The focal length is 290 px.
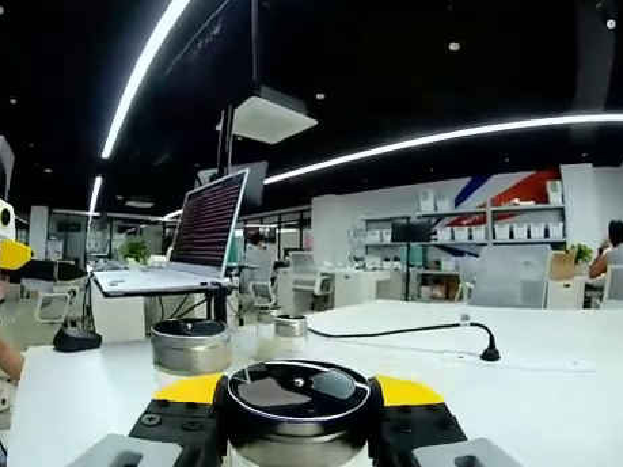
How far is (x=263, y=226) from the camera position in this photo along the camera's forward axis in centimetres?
575.6

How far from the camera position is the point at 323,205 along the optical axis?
5620 mm

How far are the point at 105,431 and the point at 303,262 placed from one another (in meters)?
3.908

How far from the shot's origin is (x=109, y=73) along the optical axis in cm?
205.7

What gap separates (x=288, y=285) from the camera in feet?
13.467

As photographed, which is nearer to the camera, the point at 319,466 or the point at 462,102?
the point at 319,466

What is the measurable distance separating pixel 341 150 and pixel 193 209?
160.74 inches

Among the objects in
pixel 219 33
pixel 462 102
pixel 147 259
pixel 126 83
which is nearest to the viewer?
pixel 219 33

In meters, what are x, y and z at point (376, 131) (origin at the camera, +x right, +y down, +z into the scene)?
(0.958, -1.508, 3.945)

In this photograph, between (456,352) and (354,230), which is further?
(354,230)

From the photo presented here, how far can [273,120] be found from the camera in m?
3.214

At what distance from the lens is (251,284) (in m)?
2.664

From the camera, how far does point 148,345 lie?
17.45 inches

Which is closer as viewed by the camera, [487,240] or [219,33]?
[219,33]

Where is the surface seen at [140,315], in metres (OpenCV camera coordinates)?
(-1.213, 0.572, 1.712)

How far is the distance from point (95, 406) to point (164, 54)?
2887mm

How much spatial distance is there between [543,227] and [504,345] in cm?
457.3

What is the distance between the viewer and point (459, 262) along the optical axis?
3.117 metres

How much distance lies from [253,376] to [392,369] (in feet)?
1.213

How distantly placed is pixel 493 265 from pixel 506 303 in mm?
230

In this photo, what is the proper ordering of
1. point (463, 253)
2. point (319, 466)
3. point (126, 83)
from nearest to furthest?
point (319, 466) → point (126, 83) → point (463, 253)

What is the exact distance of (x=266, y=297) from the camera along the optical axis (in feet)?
9.221

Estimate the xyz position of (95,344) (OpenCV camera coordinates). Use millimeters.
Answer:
(-382, 192, 373)
